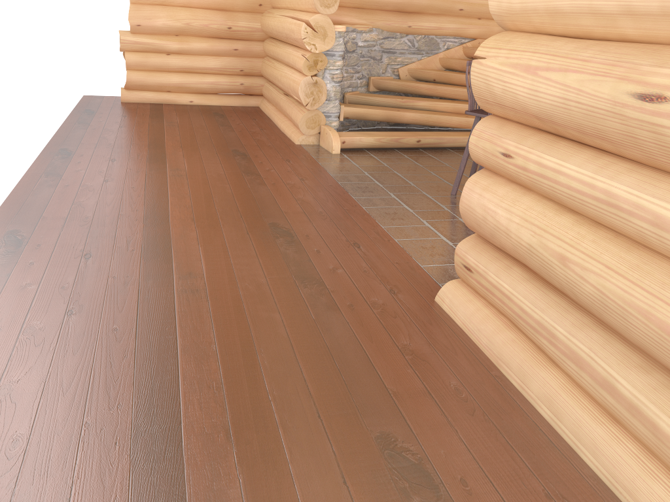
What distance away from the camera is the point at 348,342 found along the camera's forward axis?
3157 millimetres

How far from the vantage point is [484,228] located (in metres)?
3.25

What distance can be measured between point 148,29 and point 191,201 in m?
5.54

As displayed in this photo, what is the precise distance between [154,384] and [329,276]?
1.54 meters

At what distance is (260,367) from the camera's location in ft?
9.47

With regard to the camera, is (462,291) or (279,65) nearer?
(462,291)

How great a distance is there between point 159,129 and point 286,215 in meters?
3.77

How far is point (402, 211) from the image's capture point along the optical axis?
5357mm

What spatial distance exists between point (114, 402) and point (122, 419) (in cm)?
13

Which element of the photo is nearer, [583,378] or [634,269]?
[634,269]

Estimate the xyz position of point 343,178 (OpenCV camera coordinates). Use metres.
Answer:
(0.10, -0.78, 6.27)

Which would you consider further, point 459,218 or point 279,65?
point 279,65

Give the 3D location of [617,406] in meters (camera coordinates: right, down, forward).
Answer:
(1.14, 0.63, 2.35)

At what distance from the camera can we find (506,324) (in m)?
3.15

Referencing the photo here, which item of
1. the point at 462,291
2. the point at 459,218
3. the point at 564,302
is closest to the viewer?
the point at 564,302

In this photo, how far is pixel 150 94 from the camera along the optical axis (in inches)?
388

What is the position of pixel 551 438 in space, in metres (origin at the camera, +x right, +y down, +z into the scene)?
(0.95, 0.82, 2.54)

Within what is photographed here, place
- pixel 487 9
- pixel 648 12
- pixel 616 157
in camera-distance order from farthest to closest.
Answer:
1. pixel 487 9
2. pixel 616 157
3. pixel 648 12

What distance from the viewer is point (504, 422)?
8.59 ft

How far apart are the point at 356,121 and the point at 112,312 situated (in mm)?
6393

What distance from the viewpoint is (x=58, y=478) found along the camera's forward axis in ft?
7.01

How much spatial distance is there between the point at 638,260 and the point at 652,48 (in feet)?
2.70

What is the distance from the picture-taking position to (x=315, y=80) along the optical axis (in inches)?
290
